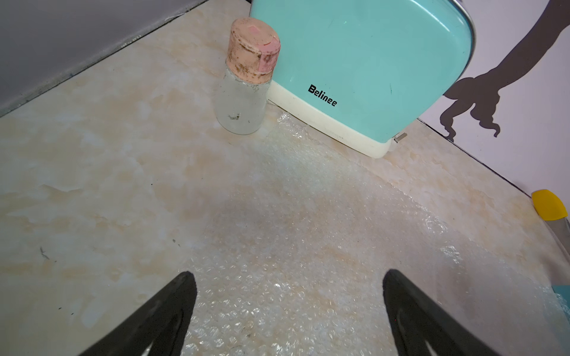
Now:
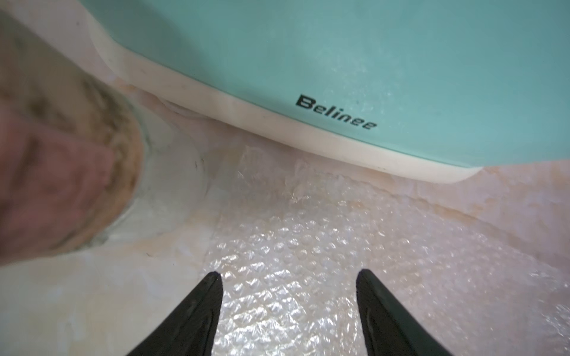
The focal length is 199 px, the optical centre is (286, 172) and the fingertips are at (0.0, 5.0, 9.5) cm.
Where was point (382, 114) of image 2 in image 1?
[341, 96]
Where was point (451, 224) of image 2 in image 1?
[378, 183]
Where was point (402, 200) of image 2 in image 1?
[353, 164]
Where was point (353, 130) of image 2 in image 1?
[327, 107]
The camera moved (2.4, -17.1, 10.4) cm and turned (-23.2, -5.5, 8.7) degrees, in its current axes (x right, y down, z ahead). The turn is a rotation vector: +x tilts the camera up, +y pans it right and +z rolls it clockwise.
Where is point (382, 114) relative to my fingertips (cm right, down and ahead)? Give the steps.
In image 1: (341, 96)
Lens distortion: small, but non-square pixels can throw off triangulation
Depth ≈ 8.4 cm
Right of the camera ≈ 4.0 cm
Down from the camera ≈ -2.3 cm
Offset = (right, down, depth) − fingertips = (4.0, -2.3, 8.4) − (0.0, 5.0, 9.5) = (4.0, -7.3, -1.1) cm
Between the fingers? no
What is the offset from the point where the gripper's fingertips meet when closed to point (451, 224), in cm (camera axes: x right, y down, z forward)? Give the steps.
In image 1: (378, 183)
Lens distortion: small
With the camera's turn undone = (378, 183) rotated by (23.2, 5.5, -8.7) degrees = (405, 80)
Parallax in y = 80 − 224 = -144 px
Pixels from centre = 80 − 172 = -92 px
Depth = (focal length × move down − pixels from centre × move ahead) ÷ parallax = (199 × (-17.1) − (-92) × 10.4) ÷ (-144) = (-3402.9 − (-956.8)) ÷ (-144) = -2446.1 ÷ (-144) = 17.0 cm
Right of the camera ≈ 14.1 cm
Down from the camera ≈ 4.2 cm
Offset = (right, down, depth) − fingertips = (14.1, 4.2, 17.0) − (0.0, 5.0, 9.5) = (14.1, -0.8, 7.5) cm
Between the fingers? no
